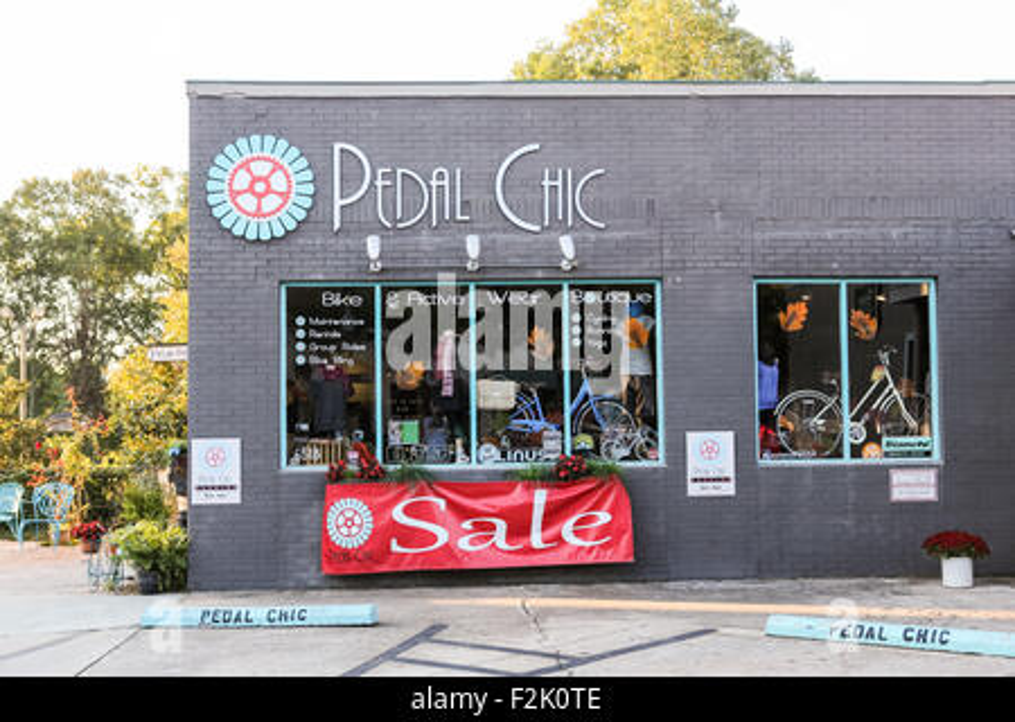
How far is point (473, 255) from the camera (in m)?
11.570
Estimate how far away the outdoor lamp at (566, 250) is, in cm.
1160.2
